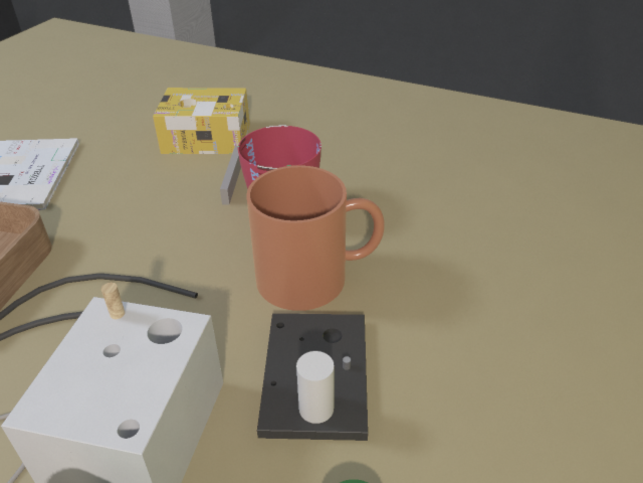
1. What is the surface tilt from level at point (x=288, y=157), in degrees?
approximately 81 degrees
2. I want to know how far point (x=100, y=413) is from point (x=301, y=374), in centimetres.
approximately 13.3 cm
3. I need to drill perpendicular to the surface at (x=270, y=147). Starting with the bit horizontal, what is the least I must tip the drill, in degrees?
approximately 7 degrees
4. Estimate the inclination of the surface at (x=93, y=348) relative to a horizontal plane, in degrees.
approximately 0 degrees
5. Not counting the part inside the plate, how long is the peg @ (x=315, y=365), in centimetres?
approximately 5.1 cm
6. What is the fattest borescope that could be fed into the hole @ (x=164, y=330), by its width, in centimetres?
approximately 2.5 cm
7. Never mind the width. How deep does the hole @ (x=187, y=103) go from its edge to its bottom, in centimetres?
approximately 0.9 cm
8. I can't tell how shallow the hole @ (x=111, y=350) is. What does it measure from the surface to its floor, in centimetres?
approximately 0.8 cm
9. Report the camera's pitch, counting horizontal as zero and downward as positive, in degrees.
approximately 40 degrees
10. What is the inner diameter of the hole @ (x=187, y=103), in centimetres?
approximately 2.4 cm
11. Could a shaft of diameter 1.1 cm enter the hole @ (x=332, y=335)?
yes
